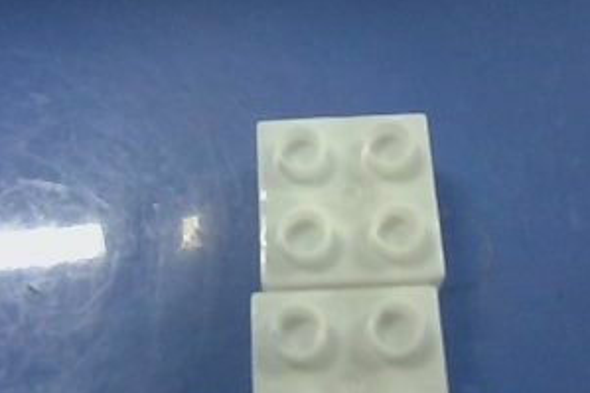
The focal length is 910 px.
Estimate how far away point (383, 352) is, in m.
0.15
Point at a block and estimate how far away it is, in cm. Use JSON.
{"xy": [350, 214], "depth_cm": 16.3}
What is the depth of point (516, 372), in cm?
16.9
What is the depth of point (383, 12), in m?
0.21
